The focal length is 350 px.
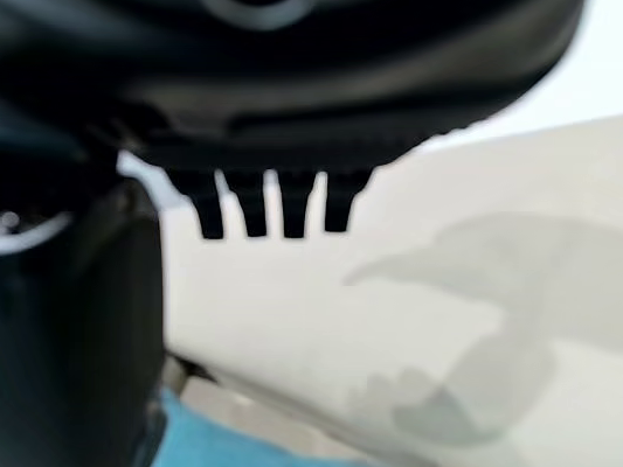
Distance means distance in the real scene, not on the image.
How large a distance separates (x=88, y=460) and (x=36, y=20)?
0.09 meters

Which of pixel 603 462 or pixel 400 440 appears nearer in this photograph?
pixel 603 462

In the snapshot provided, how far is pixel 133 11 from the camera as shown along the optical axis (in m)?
0.04

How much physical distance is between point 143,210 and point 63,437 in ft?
0.16

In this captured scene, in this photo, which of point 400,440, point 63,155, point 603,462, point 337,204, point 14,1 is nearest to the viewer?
point 14,1

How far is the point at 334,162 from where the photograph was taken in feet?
0.25

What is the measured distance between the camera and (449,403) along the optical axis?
0.644 ft

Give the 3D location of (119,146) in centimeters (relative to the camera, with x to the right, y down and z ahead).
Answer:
(-3.6, -1.6, 6.5)

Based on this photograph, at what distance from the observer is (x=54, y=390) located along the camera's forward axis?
0.210 feet

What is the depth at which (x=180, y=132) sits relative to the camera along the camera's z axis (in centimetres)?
6.3

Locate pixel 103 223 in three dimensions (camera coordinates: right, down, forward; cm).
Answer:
(-4.0, -0.2, 6.6)

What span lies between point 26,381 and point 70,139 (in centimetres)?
4.5

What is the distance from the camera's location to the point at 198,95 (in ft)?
0.17

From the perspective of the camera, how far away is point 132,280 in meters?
0.07

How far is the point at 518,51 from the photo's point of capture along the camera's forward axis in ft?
0.18

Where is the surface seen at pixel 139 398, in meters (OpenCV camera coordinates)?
(-0.042, 0.041, 0.084)

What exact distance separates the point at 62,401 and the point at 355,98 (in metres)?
0.08

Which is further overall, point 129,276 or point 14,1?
point 129,276

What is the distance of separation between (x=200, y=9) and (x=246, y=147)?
2.9 cm

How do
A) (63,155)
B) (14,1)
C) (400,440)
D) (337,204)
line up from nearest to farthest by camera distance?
(14,1) < (63,155) < (337,204) < (400,440)

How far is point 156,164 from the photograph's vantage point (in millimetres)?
72

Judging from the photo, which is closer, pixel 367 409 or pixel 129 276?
pixel 129 276
